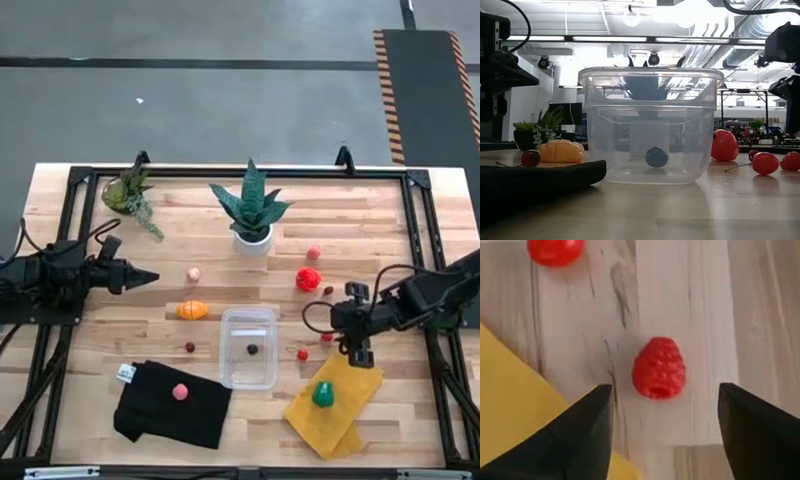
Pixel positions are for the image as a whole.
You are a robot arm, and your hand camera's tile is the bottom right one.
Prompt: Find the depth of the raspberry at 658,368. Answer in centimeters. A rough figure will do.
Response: Roughly 14 centimeters.

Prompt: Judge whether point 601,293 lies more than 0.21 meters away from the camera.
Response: No.

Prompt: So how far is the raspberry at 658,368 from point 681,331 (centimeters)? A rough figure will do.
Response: Roughly 3 centimeters.

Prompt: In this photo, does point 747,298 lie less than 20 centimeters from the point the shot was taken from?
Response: Yes.

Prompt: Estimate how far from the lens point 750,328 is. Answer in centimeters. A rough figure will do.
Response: Roughly 16 centimeters.

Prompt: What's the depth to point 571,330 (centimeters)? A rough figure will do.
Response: Roughly 16 centimeters.

